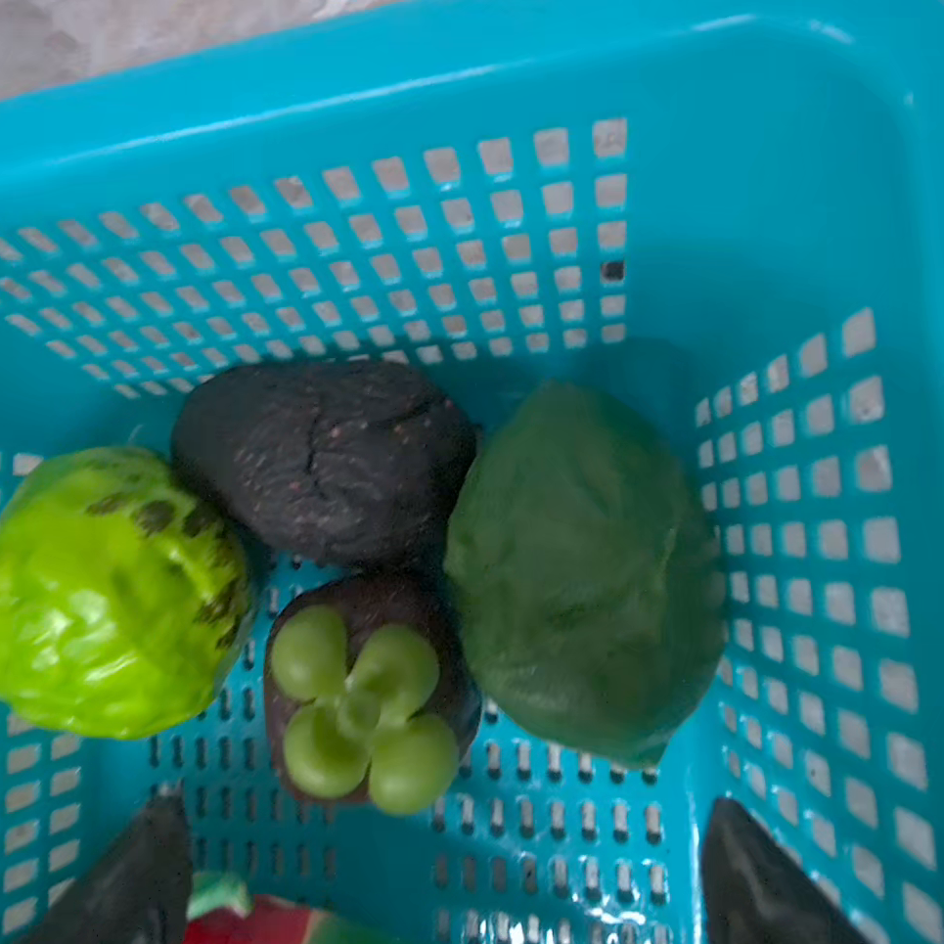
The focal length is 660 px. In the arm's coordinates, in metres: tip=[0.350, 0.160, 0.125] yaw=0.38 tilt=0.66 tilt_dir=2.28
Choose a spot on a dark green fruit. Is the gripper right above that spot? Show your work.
Dark green fruit: pixel (586, 573)
Spot straight below the gripper: (521, 724)
Offset right in the image ~ 0.015 m
Offset up in the image ~ 0.030 m
Image right, in the arm's axes = (cos(yaw), sin(yaw)) = (cos(0.38), sin(0.38)) = (0.929, 0.371)
Image up, in the arm's axes = (-sin(yaw), cos(yaw)) = (-0.371, 0.929)
Move = offset right * image right + offset up * image up = 0.015 * (0.929, 0.371) + 0.030 * (-0.371, 0.929) = (0.003, 0.033) m
New position = tip + move = (0.350, 0.160) + (0.003, 0.033) = (0.353, 0.193) m
Length of the move = sqrt(0.003**2 + 0.033**2) = 0.033 m
Lined up (within 0.02 m)? 0.033 >= 0.02, so no
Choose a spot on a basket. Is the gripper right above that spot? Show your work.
Basket: pixel (356, 85)
Spot straight below the gripper: (521, 724)
Offset right in the image ~ -0.019 m
Offset up in the image ~ 0.109 m
Image right, in the arm's axes = (cos(yaw), sin(yaw)) = (cos(0.38), sin(0.38)) = (0.929, 0.371)
Image up, in the arm's axes = (-sin(yaw), cos(yaw)) = (-0.371, 0.929)
Move = offset right * image right + offset up * image up = -0.019 * (0.929, 0.371) + 0.109 * (-0.371, 0.929) = (-0.058, 0.094) m
New position = tip + move = (0.350, 0.160) + (-0.058, 0.094) = (0.292, 0.254) m
Length of the move = sqrt((-0.058)**2 + 0.094**2) = 0.110 m
Lined up (within 0.02 m)? 0.110 >= 0.02, so no
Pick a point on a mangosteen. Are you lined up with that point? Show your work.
Mangosteen: pixel (371, 695)
Spot straight below the gripper: (521, 724)
Offset right in the image ~ -0.035 m
Offset up in the image ~ 0.003 m
Image right, in the arm's axes = (cos(yaw), sin(yaw)) = (cos(0.38), sin(0.38)) = (0.929, 0.371)
Image up, in the arm's axes = (-sin(yaw), cos(yaw)) = (-0.371, 0.929)
Move = offset right * image right + offset up * image up = -0.035 * (0.929, 0.371) + 0.003 * (-0.371, 0.929) = (-0.034, -0.010) m
New position = tip + move = (0.350, 0.160) + (-0.034, -0.010) = (0.316, 0.150) m
Length of the move = sqrt((-0.034)**2 + (-0.010)**2) = 0.035 m
Lined up (within 0.02 m)? 0.035 >= 0.02, so no
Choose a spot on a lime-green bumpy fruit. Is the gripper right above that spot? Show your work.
Lime-green bumpy fruit: pixel (103, 591)
Spot straight below the gripper: (521, 724)
Offset right in the image ~ -0.100 m
Offset up in the image ~ 0.024 m
Image right, in the arm's axes = (cos(yaw), sin(yaw)) = (cos(0.38), sin(0.38)) = (0.929, 0.371)
Image up, in the arm's axes = (-sin(yaw), cos(yaw)) = (-0.371, 0.929)
Move = offset right * image right + offset up * image up = -0.100 * (0.929, 0.371) + 0.024 * (-0.371, 0.929) = (-0.102, -0.015) m
New position = tip + move = (0.350, 0.160) + (-0.102, -0.015) = (0.248, 0.145) m
Length of the move = sqrt((-0.102)**2 + (-0.015)**2) = 0.103 m
Lined up (within 0.02 m)? 0.103 >= 0.02, so no
